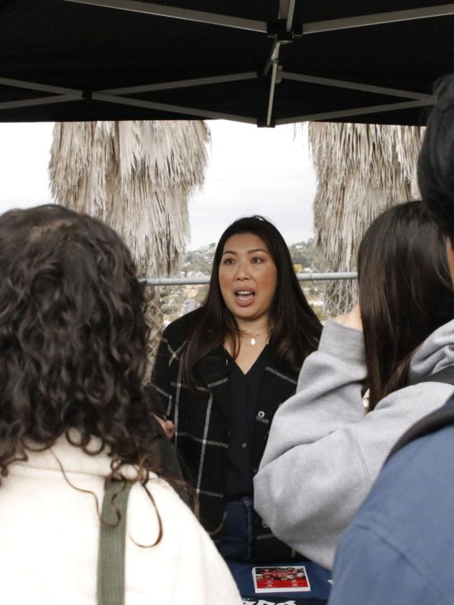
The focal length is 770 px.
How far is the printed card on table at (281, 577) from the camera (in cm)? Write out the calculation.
Edge pixels: (252, 580), (309, 578)
True size ≈ 18.0 cm
Apparent size = √((309 - 252)² + (580 - 578)²) = 57 px
Distance from the camera = focal length × true size / apparent size = 770 × 18.0 / 57 = 243.2 cm
